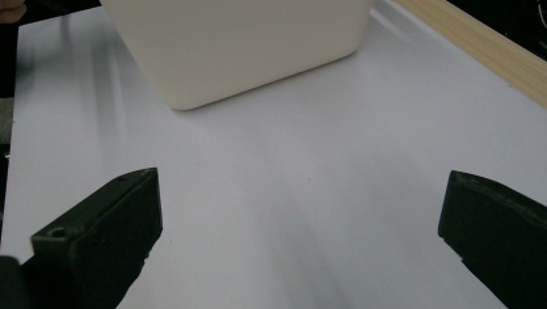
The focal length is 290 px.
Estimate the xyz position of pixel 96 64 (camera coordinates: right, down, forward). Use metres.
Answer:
(-0.229, -0.116, 0.365)

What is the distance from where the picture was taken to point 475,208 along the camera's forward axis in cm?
7.4

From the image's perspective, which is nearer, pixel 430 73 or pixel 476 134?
pixel 476 134

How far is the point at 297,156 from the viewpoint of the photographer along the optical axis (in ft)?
0.88

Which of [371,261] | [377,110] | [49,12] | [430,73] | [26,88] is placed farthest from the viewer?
[49,12]

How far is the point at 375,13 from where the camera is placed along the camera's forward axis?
0.39 m

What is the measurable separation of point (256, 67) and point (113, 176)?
6.85 inches

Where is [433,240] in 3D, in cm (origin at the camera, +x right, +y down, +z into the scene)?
(12.2, 6.5, 21.6)

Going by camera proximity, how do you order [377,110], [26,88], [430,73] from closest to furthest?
[377,110] → [430,73] → [26,88]

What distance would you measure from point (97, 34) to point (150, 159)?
0.839ft

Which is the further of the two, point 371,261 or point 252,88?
point 252,88

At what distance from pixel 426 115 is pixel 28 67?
1.599 feet

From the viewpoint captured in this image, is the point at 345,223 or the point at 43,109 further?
the point at 43,109

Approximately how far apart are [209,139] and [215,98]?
0.05 metres

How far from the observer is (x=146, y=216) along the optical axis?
0.07m

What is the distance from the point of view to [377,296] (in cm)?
19.6

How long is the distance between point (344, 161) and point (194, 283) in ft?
0.52

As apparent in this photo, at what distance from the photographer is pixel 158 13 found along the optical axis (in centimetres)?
20.8

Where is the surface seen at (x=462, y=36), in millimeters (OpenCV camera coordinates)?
(250, -157, 378)

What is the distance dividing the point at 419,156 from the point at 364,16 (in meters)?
0.15

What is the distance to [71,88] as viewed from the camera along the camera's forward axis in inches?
13.46

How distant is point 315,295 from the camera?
200mm

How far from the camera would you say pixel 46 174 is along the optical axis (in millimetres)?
273
